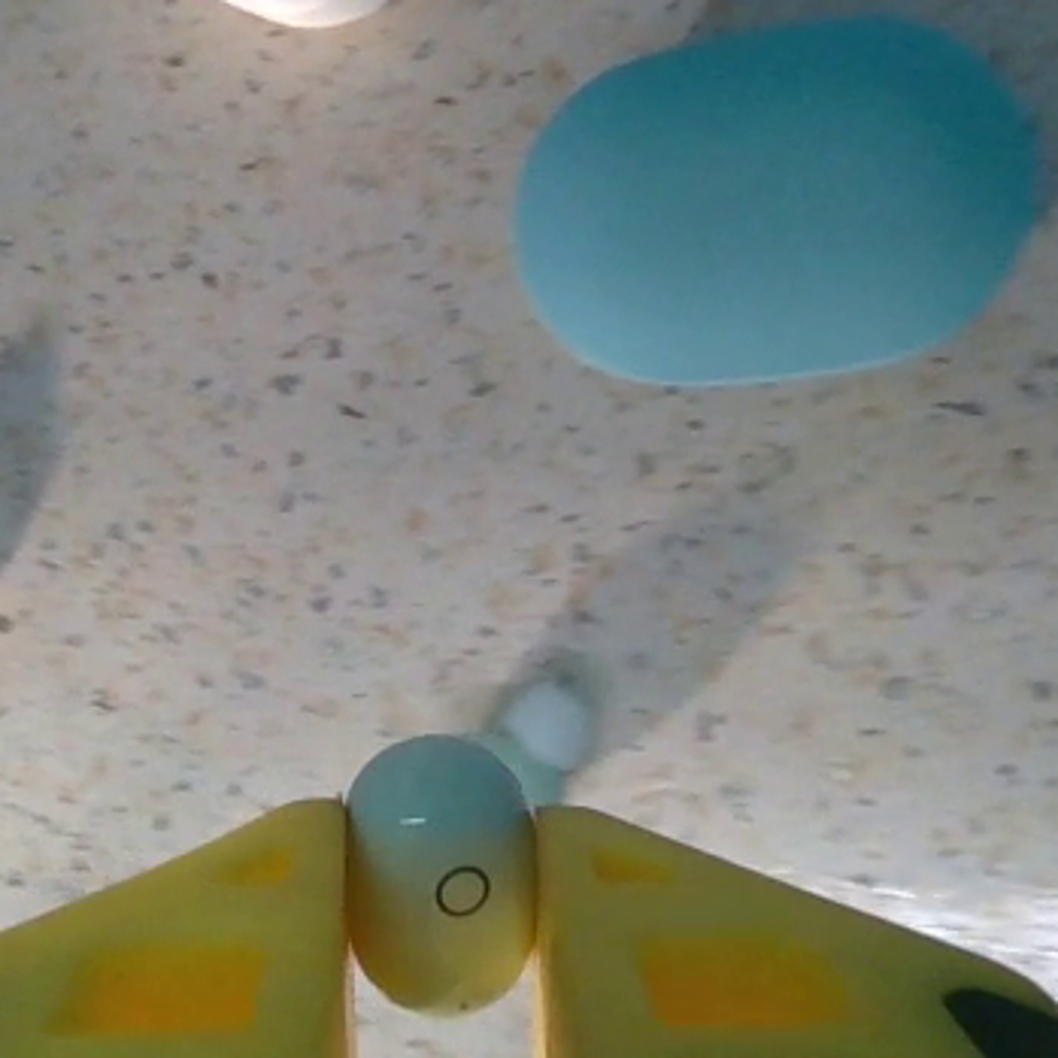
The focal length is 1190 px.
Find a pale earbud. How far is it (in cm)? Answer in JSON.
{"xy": [444, 847], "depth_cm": 8.4}
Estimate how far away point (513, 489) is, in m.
0.17
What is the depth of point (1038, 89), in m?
0.15
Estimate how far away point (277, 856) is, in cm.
8.1
